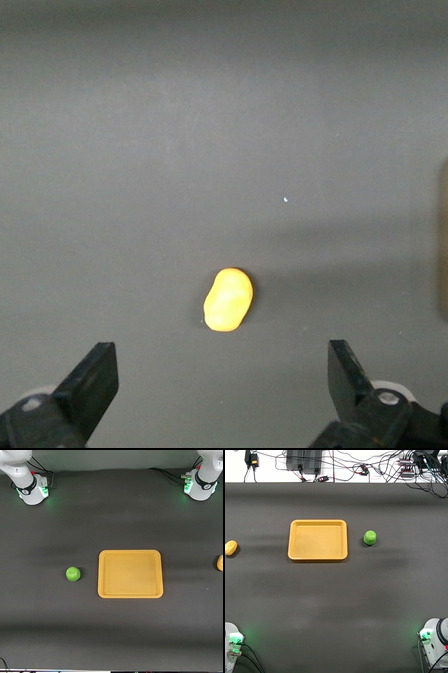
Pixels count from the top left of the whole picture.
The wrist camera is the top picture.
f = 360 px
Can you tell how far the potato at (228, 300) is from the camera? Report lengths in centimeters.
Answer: Roughly 49.8cm from the viewpoint.
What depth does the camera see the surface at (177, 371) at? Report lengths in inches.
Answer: The surface at (177, 371) sits about 22.6in away.
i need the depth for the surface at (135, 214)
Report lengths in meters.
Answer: Depth: 0.535m.
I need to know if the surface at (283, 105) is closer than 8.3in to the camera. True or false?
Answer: False
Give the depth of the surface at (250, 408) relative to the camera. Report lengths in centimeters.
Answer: Around 57.6cm.
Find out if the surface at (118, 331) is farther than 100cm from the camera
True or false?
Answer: False
